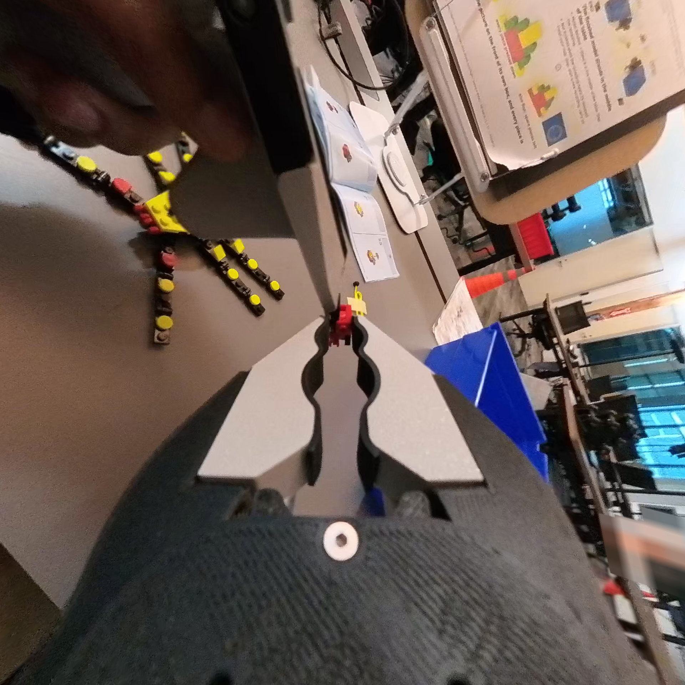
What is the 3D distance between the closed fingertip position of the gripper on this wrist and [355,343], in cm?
3.2

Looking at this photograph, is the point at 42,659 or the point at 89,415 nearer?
the point at 42,659

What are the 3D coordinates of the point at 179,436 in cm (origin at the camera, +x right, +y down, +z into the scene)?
(-4.1, 2.4, 7.3)

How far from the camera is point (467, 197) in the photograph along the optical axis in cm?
225.7

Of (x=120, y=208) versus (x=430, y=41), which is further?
(x=430, y=41)

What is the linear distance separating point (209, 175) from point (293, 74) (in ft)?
0.15

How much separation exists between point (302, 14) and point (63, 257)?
51.1 cm

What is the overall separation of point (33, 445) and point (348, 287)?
27.6 centimetres

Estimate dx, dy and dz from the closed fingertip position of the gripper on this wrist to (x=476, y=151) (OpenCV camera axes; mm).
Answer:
(177, -238, 228)

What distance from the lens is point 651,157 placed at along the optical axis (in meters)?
4.53

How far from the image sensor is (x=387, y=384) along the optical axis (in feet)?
0.30

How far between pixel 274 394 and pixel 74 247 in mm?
153

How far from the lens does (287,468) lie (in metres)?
0.07

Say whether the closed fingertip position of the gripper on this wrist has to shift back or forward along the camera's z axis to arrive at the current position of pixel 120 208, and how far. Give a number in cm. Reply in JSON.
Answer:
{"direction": "forward", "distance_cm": 2.0}

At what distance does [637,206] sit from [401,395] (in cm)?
737.0

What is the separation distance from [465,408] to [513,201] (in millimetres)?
447

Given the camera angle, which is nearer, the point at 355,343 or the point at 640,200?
the point at 355,343

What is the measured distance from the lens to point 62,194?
15.4 cm

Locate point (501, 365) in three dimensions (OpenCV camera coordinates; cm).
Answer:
(23.8, 3.4, 43.1)

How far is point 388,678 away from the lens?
37mm

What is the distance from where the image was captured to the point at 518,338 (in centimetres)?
494.9

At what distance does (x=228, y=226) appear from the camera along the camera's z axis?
11.1cm

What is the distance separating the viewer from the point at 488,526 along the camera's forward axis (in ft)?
0.18

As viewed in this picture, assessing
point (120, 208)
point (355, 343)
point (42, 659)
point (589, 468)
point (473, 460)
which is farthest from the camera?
point (589, 468)

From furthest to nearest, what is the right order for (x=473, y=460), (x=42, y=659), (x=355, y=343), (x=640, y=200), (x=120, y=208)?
1. (x=640, y=200)
2. (x=120, y=208)
3. (x=355, y=343)
4. (x=473, y=460)
5. (x=42, y=659)

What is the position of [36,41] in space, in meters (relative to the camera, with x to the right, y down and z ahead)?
(-0.095, -0.094, 0.089)

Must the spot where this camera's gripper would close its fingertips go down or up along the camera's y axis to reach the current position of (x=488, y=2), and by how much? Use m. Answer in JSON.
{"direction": "up", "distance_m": 0.394}
